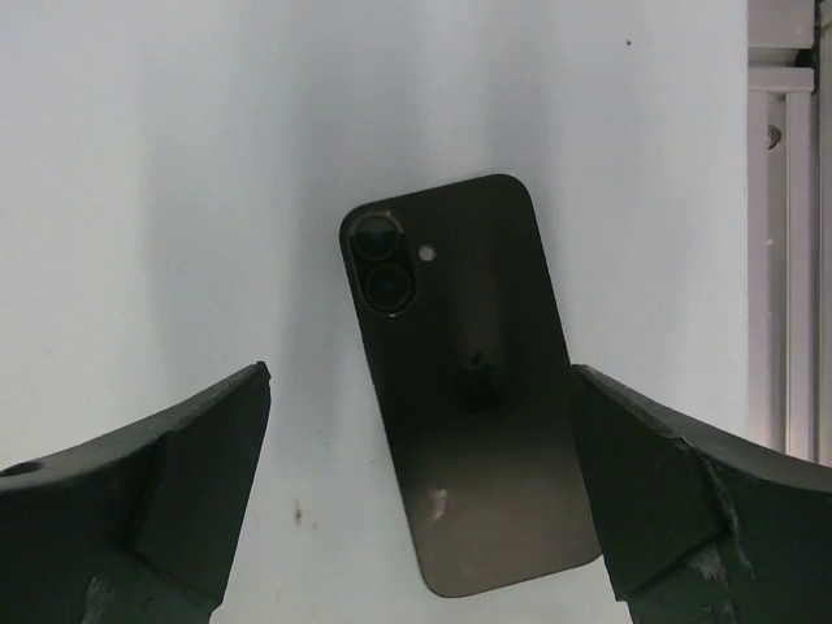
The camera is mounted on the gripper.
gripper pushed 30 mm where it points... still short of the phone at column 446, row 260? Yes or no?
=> yes
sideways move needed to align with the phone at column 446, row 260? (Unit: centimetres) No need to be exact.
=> 1 cm right
